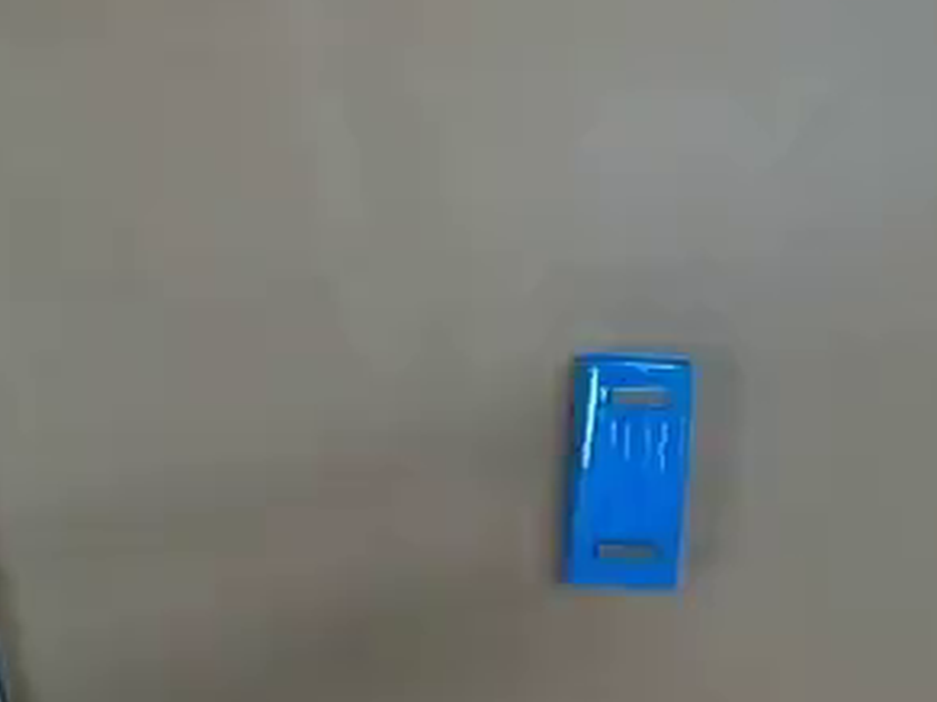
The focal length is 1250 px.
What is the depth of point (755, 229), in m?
0.595
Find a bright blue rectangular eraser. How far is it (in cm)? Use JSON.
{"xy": [633, 399], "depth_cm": 56.3}
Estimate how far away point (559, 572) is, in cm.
60.9
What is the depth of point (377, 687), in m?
0.615
